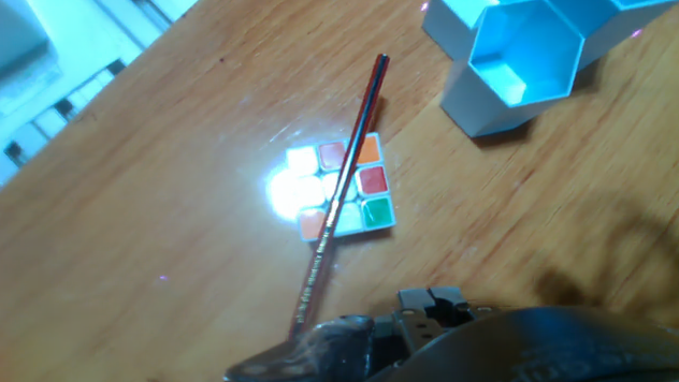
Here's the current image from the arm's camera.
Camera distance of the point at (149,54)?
Its depth is about 34.0 cm.

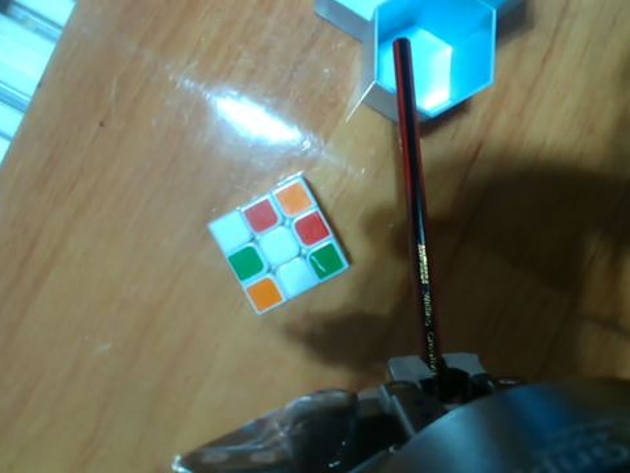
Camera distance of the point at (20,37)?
Its depth is about 35.1 cm.

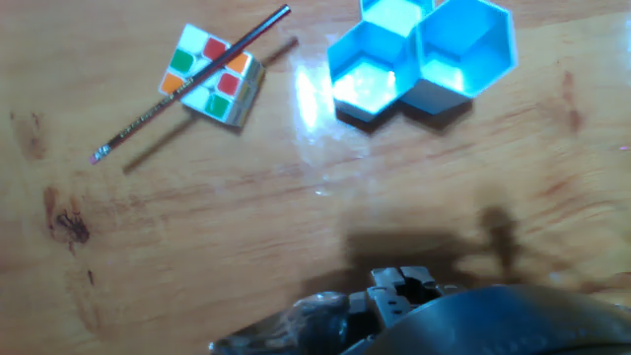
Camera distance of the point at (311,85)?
Its depth is about 36.2 cm.

